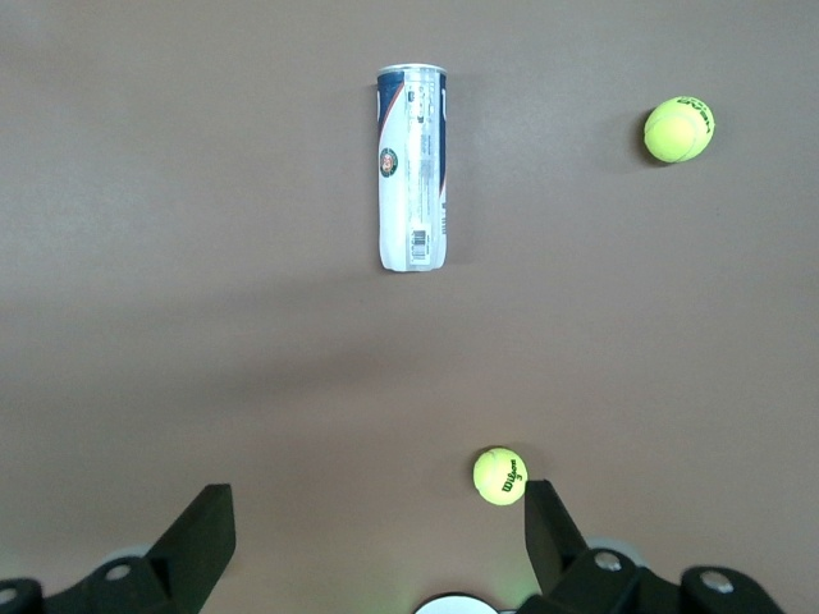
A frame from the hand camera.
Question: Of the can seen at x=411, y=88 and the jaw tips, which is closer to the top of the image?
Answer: The can seen at x=411, y=88

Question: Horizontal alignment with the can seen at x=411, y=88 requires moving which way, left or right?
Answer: Right

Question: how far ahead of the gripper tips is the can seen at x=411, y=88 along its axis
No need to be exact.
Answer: 0.37 meters

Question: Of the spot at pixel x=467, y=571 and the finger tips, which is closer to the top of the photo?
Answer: The finger tips

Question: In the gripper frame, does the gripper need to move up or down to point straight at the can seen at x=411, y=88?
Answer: Up

